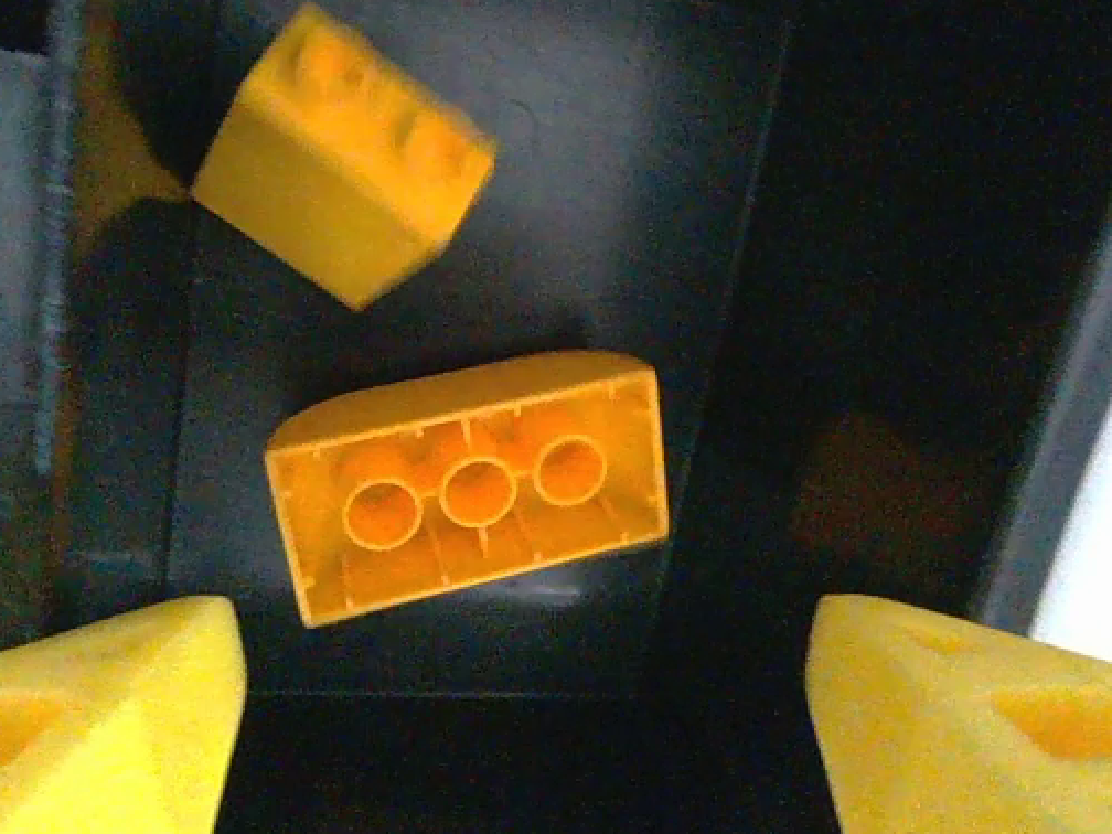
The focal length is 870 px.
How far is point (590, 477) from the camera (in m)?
0.148
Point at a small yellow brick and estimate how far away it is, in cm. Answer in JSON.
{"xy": [343, 157], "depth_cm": 12.0}
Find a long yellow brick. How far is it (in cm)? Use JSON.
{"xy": [464, 490], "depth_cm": 14.5}
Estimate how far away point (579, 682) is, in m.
0.183
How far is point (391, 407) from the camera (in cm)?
14.5
